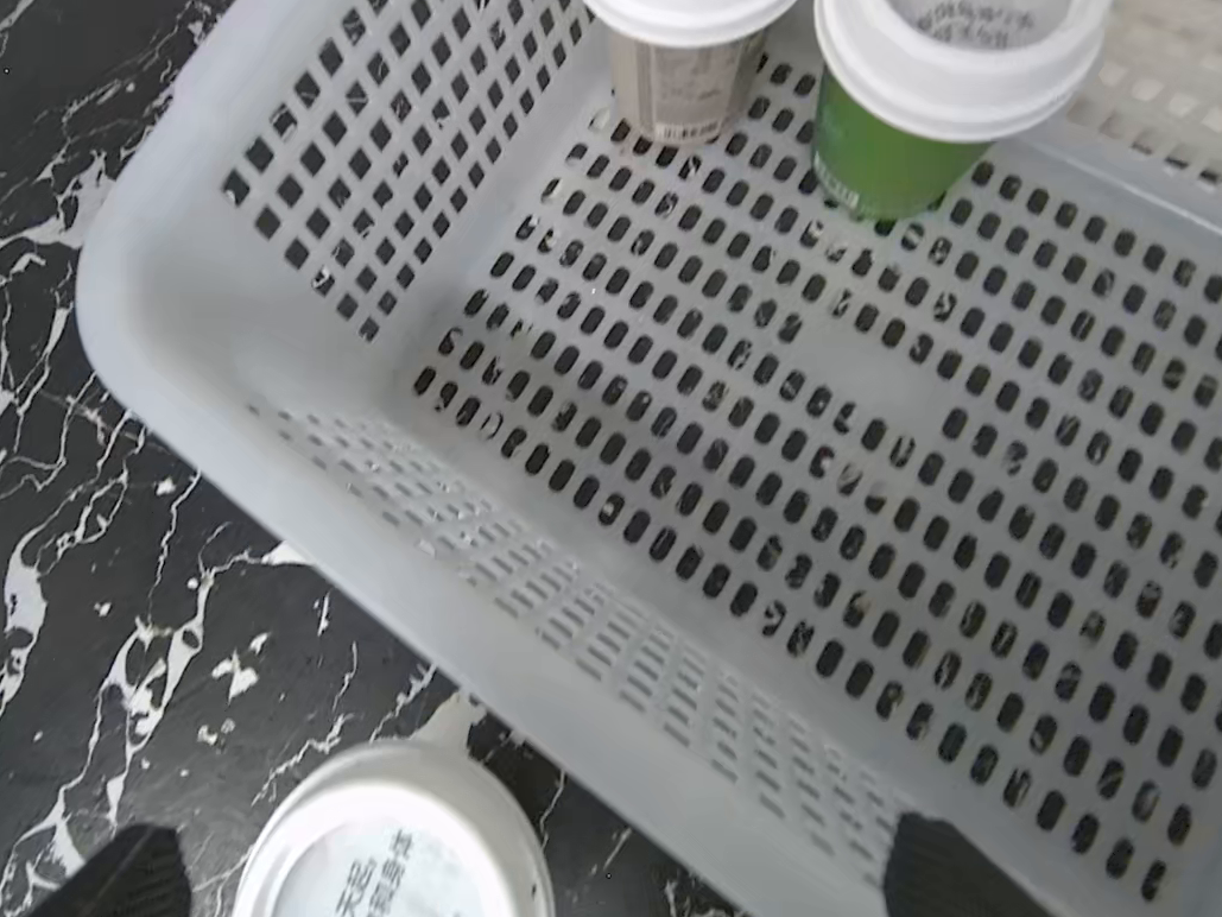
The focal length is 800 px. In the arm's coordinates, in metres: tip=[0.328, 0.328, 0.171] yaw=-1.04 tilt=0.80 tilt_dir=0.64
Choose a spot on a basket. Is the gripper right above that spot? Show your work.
Basket: at (1146, 513)
Where the gripper would land: (594, 766)
Offset right in the image ≈ 0.165 m
Offset up in the image ≈ 0.068 m
Image right, in the arm's axes = (cos(yaw), sin(yaw)) = (cos(-1.04), sin(-1.04)) = (0.506, -0.862)
Image up, in the arm's axes = (-sin(yaw), cos(yaw)) = (0.862, 0.506)
Move = offset right · image right + offset up · image up = 0.165 · (0.506, -0.862) + 0.068 · (0.862, 0.506) = (0.142, -0.108) m
New position = tip + move = (0.328, 0.328) + (0.142, -0.108) = (0.470, 0.220) m
Distance to move = √(0.142² + (-0.108)²) = 0.178 m
Lined up (within 0.02 m)? 0.178 ≥ 0.02, so no
